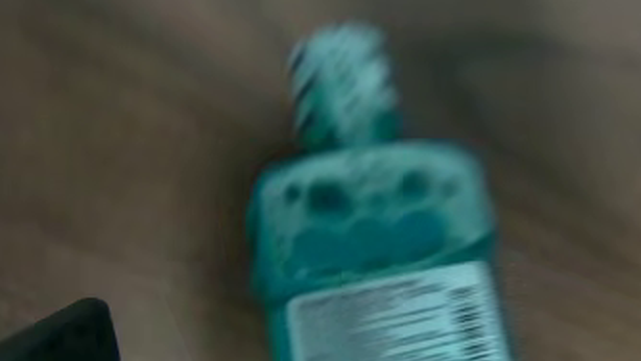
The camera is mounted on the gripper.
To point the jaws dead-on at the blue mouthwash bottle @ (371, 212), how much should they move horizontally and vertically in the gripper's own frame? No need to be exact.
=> 1 centimetre to the left, 3 centimetres down
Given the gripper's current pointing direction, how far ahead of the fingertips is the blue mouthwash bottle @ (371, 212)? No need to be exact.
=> 7 centimetres
